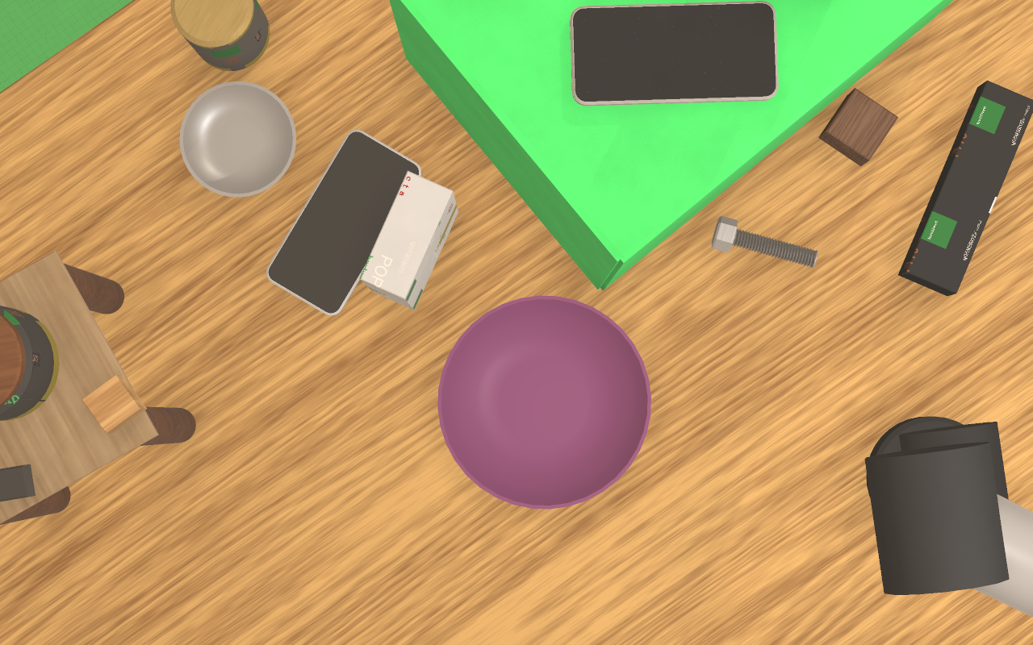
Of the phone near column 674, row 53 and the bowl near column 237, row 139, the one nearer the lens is the phone.
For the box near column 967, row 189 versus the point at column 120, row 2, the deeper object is the point at column 120, row 2.
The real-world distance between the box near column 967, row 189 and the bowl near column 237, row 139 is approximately 0.62 meters.
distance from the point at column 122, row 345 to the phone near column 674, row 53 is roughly 0.58 meters
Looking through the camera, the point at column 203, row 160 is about 1.75 meters away.
